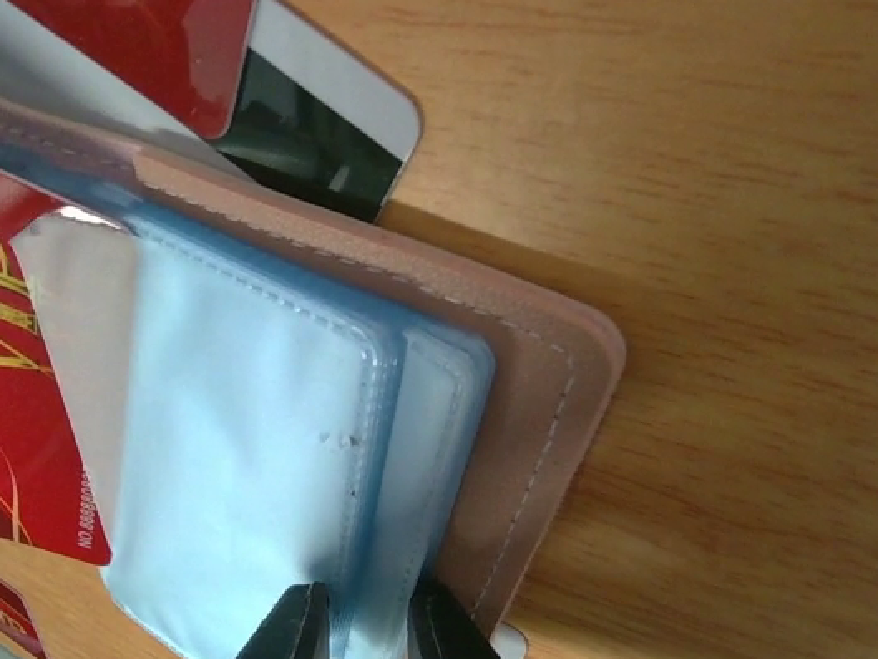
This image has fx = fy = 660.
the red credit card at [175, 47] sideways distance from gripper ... Left by 20 millimetres.
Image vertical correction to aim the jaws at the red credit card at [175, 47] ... Up.
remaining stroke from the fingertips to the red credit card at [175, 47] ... 5 millimetres.
